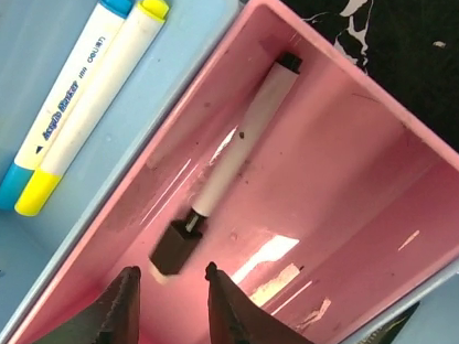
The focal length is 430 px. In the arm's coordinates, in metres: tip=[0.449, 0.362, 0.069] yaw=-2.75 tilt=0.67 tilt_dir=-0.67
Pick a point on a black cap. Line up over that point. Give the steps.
Black cap: pixel (177, 247)
Going straight down, the gripper lands at: (214, 233)
Error right in the picture ≈ -0.014 m
Error up in the picture ≈ -0.004 m
Picture right, in the arm's axes = (cos(yaw), sin(yaw)) = (cos(-2.75), sin(-2.75)) = (-0.924, -0.382)
Picture up, in the arm's axes = (-sin(yaw), cos(yaw)) = (0.382, -0.924)
Move = error right × picture right + error up × picture up = -0.014 × (-0.924, -0.382) + (-0.004) × (0.382, -0.924) = (0.011, 0.009) m
Goal = tip + move = (0.449, 0.362) + (0.011, 0.009) = (0.460, 0.371) m
Length of the move = √(0.011² + 0.009²) = 0.014 m
Lined up before moving (within 0.02 m)? 0.014 < 0.02, so yes
